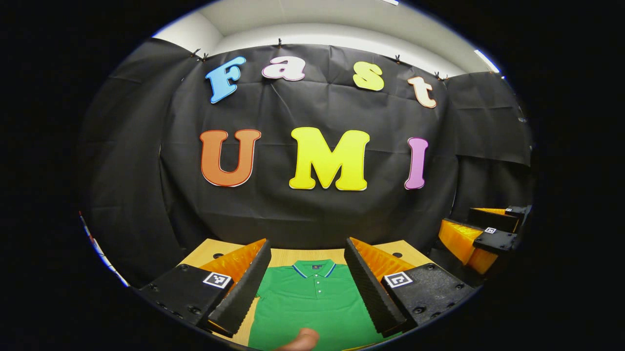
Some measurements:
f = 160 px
Depth reading at the surface at (369,84)?
0.648 metres
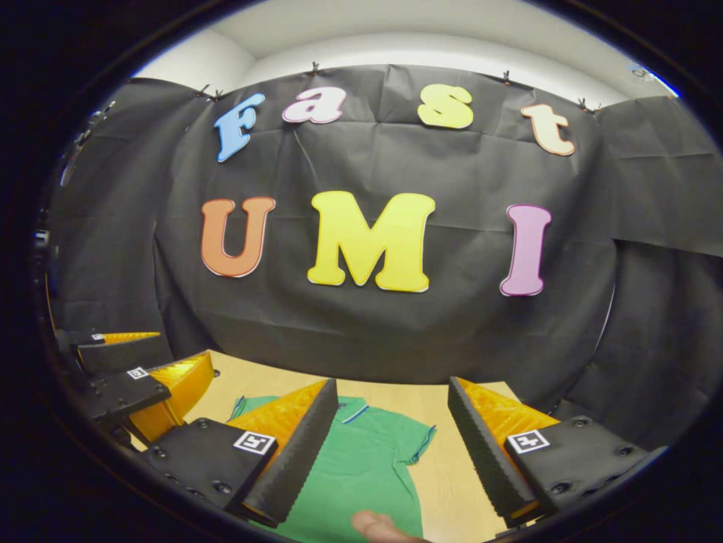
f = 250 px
Depth reading at the surface at (559,329)?
0.607 metres
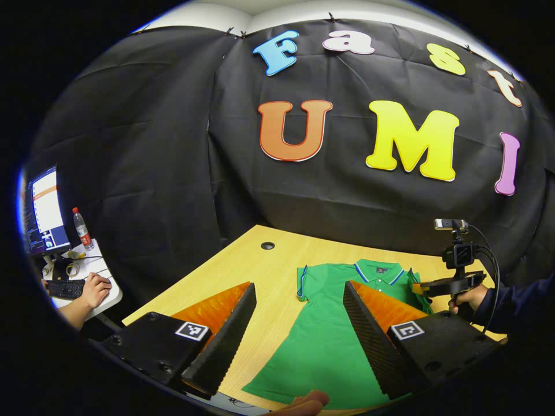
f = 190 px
Depth reading at the surface at (313,275)?
0.519 metres
